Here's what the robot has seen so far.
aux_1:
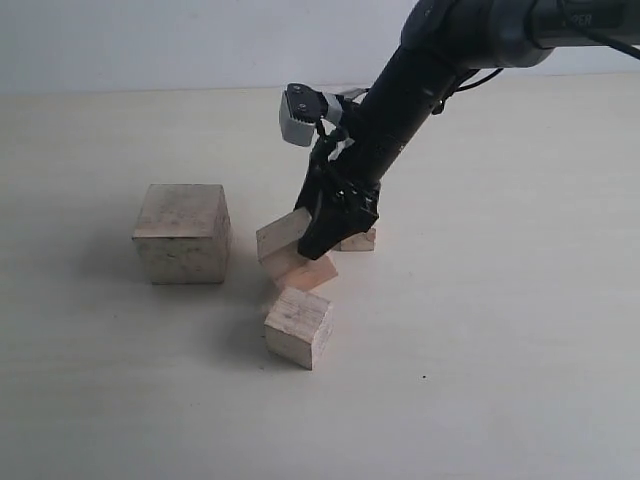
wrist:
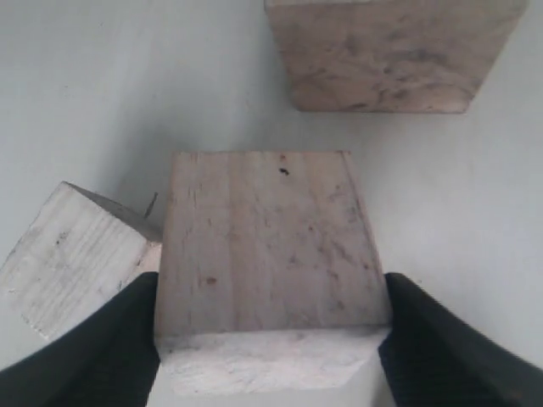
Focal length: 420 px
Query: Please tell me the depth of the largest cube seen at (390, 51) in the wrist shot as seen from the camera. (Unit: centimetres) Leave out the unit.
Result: 15
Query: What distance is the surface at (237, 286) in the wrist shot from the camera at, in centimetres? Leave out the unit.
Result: 10
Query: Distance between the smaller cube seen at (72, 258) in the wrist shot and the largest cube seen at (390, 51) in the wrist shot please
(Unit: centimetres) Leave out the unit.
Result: 14
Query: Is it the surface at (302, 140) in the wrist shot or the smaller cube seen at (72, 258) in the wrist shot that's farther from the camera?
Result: surface at (302, 140) in the wrist shot
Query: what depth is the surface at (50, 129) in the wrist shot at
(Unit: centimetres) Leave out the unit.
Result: 24
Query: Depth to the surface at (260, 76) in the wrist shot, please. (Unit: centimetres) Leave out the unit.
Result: 22
